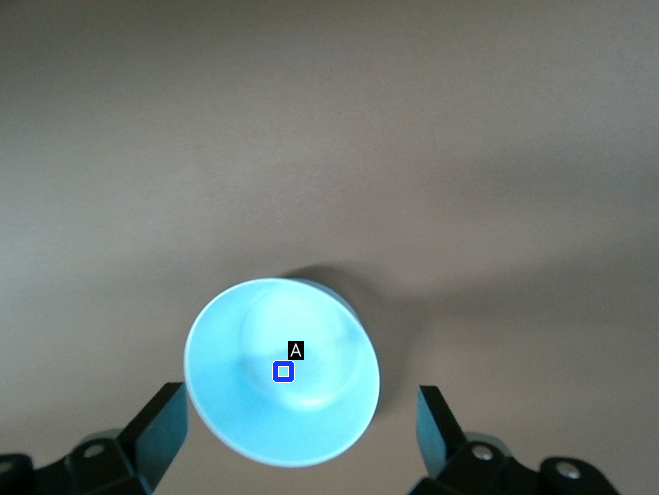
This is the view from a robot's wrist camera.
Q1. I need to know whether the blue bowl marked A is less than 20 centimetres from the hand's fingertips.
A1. yes

